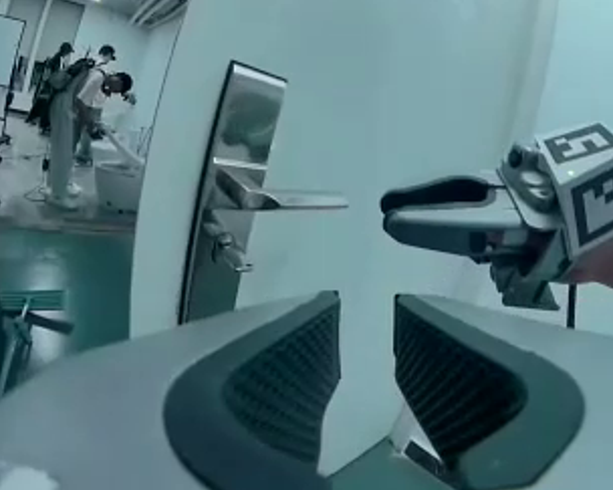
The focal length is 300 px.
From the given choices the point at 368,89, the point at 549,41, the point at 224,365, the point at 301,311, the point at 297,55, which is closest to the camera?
the point at 224,365

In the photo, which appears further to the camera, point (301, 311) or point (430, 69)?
point (430, 69)

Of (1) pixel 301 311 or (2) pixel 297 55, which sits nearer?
(1) pixel 301 311

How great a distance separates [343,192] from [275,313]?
0.360 meters

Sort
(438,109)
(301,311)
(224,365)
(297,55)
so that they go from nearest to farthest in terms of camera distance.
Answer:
(224,365) < (301,311) < (297,55) < (438,109)

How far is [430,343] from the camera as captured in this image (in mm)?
84

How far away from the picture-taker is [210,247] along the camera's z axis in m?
0.356

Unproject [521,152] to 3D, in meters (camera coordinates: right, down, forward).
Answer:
(0.177, -0.068, 0.204)

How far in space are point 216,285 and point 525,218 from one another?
33.7 cm

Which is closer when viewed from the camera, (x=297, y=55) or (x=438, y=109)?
(x=297, y=55)

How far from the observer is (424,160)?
0.529 m

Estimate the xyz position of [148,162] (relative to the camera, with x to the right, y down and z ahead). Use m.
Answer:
(-0.156, -0.072, 0.281)

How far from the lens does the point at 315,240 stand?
1.498 feet

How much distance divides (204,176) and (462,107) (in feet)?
1.738

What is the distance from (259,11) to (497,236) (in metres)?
0.313

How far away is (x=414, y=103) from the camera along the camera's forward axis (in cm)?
44.6

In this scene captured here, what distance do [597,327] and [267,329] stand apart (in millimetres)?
1000

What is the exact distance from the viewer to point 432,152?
0.533 metres

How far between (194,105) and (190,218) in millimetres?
121

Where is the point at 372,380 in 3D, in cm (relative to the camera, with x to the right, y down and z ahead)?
(15.9, 36.0, 80.2)

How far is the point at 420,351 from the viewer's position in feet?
0.295

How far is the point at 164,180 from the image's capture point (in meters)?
0.298

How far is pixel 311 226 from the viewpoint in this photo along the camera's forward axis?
439 mm
